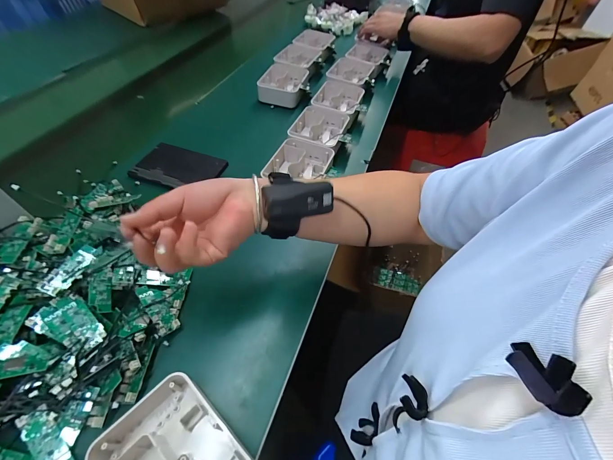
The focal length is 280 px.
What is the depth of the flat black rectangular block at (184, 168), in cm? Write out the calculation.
Edges: (127, 174), (228, 162)
Real span ≈ 18.8 cm
Span in pixels = √((228 - 127)² + (174 - 162)²) = 102 px
Depth = focal length × real span / span in pixels = 280 × 18.8 / 102 = 51.6 cm
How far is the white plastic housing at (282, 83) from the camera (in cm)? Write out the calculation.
Edges: (257, 85), (307, 86)
Real span ≈ 12.6 cm
Span in pixels = √((307 - 257)² + (86 - 85)²) = 50 px
Depth = focal length × real span / span in pixels = 280 × 12.6 / 50 = 70.6 cm
